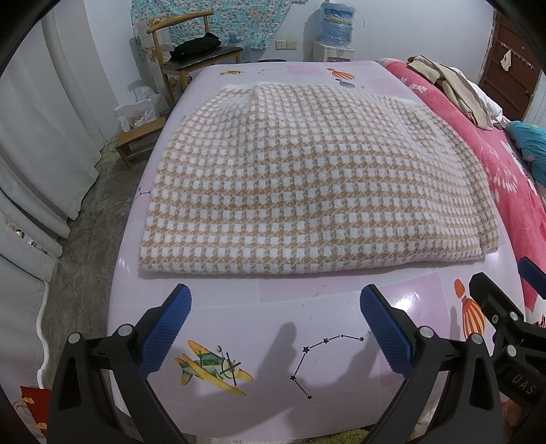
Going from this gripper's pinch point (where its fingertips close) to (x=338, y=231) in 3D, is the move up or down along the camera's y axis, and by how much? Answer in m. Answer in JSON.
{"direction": "up", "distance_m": 0.033}

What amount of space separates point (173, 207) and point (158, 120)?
0.959 meters

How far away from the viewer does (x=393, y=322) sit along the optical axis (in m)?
0.070

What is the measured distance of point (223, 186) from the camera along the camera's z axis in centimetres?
19.7

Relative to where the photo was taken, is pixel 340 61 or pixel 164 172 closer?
pixel 164 172

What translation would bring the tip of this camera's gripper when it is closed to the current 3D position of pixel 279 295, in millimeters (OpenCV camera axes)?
(6, 24, 47)

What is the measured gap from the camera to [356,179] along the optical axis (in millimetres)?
175

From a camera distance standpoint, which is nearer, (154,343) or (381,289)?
(154,343)

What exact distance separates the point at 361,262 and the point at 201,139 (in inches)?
8.48

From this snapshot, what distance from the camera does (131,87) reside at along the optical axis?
1004 millimetres

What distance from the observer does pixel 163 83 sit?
3.754 feet

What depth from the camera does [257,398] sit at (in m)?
0.133

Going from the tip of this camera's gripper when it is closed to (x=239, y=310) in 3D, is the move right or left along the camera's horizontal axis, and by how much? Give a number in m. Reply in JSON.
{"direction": "left", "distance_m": 0.029}

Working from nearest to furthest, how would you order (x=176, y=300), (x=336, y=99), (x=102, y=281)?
(x=176, y=300) < (x=336, y=99) < (x=102, y=281)

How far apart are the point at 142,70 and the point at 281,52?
111.8 centimetres

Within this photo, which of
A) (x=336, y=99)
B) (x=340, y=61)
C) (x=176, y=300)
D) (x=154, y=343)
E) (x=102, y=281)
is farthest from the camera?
(x=340, y=61)

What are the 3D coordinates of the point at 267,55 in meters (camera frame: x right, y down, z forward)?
(-0.041, -1.377, 1.247)

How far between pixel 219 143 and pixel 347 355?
24.9 centimetres

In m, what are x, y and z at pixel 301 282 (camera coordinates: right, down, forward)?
(0.026, 0.048, 0.182)

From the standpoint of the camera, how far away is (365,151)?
0.178m

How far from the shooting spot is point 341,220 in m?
0.173

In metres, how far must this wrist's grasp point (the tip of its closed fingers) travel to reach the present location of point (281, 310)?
0.054

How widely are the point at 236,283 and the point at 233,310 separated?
25 millimetres

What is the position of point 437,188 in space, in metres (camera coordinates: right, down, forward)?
(0.187, -0.046, 0.180)

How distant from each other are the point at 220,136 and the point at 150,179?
0.121m

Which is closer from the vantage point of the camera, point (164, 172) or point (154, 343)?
point (154, 343)

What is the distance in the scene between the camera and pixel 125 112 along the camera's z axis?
35.66 inches
